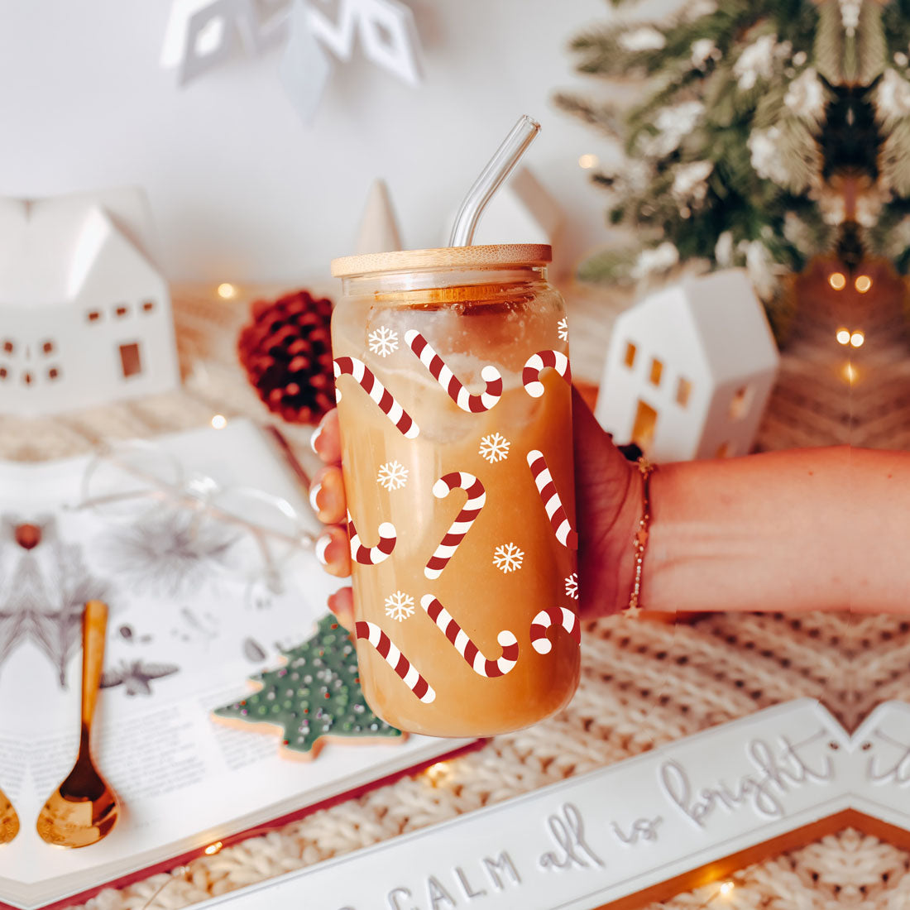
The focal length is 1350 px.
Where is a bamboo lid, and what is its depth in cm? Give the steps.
Position in the image: (445, 260)
Edges: (332, 265), (551, 252)
Size in pixels = √((551 - 332)² + (265 - 252)²) = 219 px
Actual size ≈ 6.6 cm
Depth = focal length · actual size / size in pixels = 1350 · 6.6 / 219 = 40.7 cm
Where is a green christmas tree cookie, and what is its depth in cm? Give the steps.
Position in the image: (312, 696)
Edges: (216, 718), (360, 685)
Size in pixels = √((360 - 216)² + (718 - 685)²) = 148 px
Actual size ≈ 5.6 cm
Depth = focal length · actual size / size in pixels = 1350 · 5.6 / 148 = 51.1 cm
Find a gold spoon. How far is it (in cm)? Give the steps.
Position in the image: (83, 783)
Edges: (74, 846), (98, 601)
Size in pixels = √((98 - 74)² + (846 - 601)²) = 246 px
Actual size ≈ 8.5 cm
Depth = focal length · actual size / size in pixels = 1350 · 8.5 / 246 = 46.6 cm
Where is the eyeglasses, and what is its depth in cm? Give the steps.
Position in the image: (194, 508)
Edges: (88, 466), (311, 548)
Size in pixels = √((311 - 88)² + (548 - 466)²) = 238 px
Actual size ≈ 11.1 cm
Depth = focal length · actual size / size in pixels = 1350 · 11.1 / 238 = 63.0 cm
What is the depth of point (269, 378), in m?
0.720
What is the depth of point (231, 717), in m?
0.501
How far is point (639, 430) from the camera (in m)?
0.678
